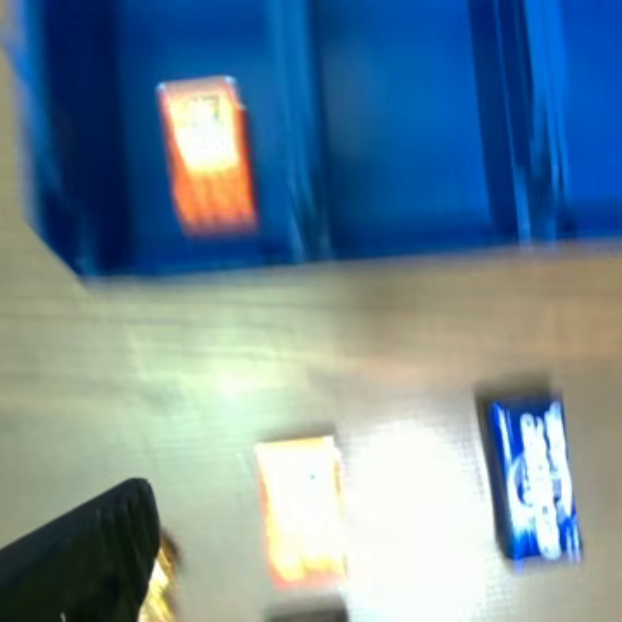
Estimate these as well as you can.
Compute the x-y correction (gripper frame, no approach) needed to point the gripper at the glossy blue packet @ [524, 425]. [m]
right by 0.054 m; down by 0.092 m
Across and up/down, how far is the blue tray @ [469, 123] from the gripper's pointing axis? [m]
right by 0.025 m; up by 0.033 m
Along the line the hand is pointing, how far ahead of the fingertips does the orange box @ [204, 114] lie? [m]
about 0.171 m
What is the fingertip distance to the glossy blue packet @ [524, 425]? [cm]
about 18.2 cm
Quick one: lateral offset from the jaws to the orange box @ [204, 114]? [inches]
left by 3.5 in
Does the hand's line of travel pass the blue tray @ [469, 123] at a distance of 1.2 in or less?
no
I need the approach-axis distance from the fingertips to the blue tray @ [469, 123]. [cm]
about 23.0 cm
